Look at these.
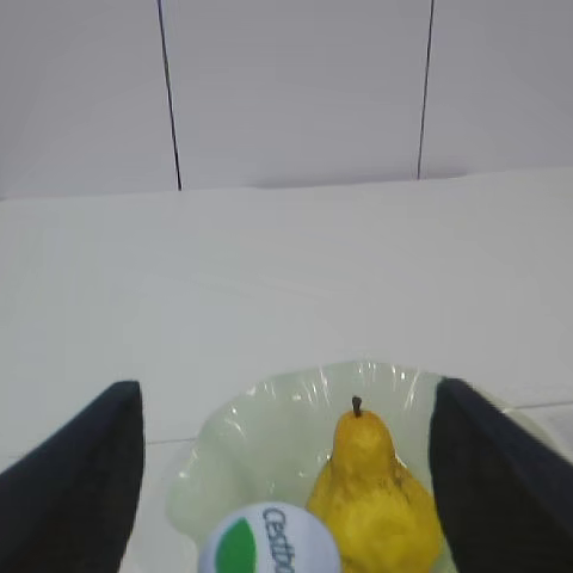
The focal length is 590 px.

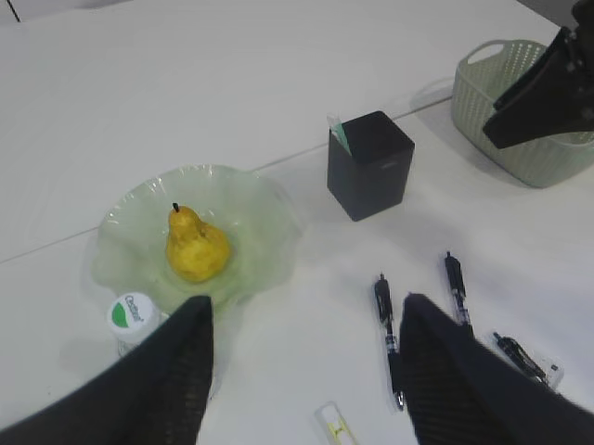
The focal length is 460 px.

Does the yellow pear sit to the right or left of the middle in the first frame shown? Right
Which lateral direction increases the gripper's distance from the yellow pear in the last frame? Right
